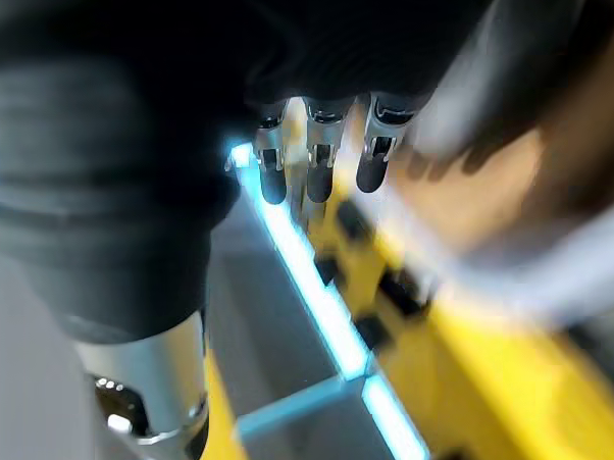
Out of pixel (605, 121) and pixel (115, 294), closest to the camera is pixel (115, 294).
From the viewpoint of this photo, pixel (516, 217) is six inches away.
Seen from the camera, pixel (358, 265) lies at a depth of twenty-six inches.
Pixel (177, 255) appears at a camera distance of three inches.
